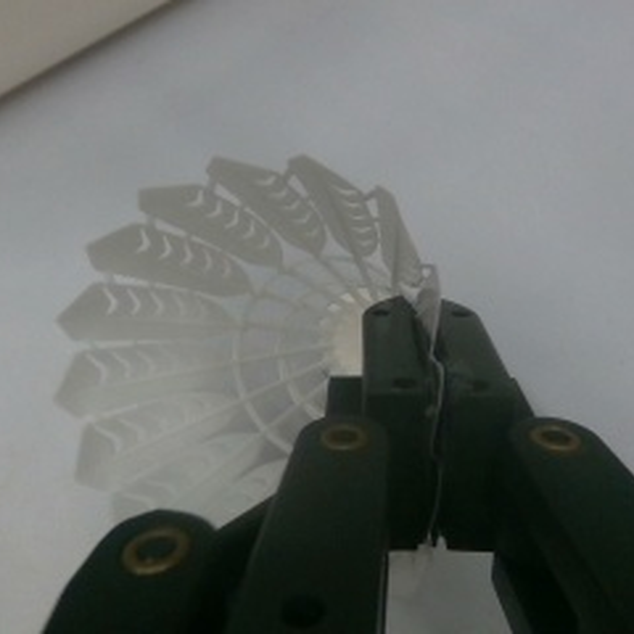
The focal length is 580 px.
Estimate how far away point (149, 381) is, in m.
0.140
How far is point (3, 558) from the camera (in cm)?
12.9
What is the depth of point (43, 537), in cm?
13.2
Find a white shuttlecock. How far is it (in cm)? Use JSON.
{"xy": [217, 323], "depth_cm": 15.4}
